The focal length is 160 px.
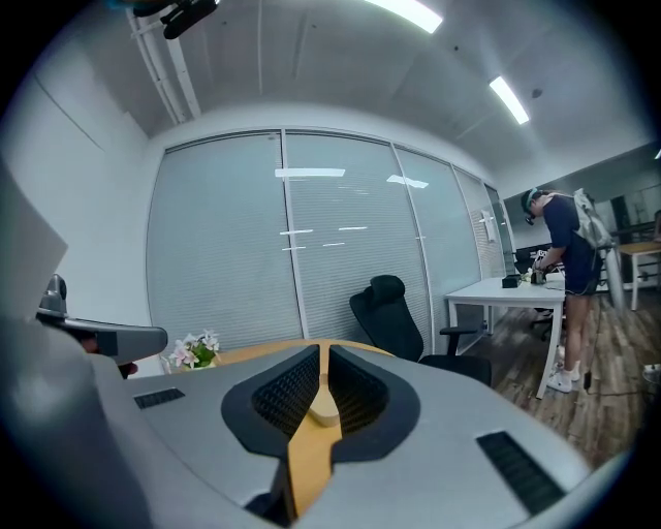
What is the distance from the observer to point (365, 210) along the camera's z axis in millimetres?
1136

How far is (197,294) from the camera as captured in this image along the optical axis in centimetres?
80.6

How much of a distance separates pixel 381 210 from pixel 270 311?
110.8 centimetres

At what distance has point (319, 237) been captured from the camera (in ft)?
3.40

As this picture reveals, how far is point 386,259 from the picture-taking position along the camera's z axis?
1147 millimetres

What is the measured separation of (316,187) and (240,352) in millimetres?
1159

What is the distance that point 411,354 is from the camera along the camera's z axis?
0.86m

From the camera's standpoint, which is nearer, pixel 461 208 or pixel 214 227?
pixel 214 227

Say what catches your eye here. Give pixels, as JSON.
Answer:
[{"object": "container", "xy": [324, 412]}, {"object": "person", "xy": [583, 248]}]

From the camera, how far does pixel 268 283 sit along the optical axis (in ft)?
3.06

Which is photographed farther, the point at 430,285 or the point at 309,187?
the point at 430,285

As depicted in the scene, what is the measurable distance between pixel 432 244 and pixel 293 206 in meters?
1.24

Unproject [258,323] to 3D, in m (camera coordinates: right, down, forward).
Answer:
(-0.437, 0.342, 0.897)

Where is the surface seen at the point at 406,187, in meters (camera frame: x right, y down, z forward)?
(0.719, -0.758, 1.271)

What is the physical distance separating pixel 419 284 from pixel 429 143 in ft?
6.22

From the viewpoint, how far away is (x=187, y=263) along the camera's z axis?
80.0 cm

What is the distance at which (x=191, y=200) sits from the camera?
0.82 metres

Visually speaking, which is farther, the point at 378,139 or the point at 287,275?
the point at 378,139
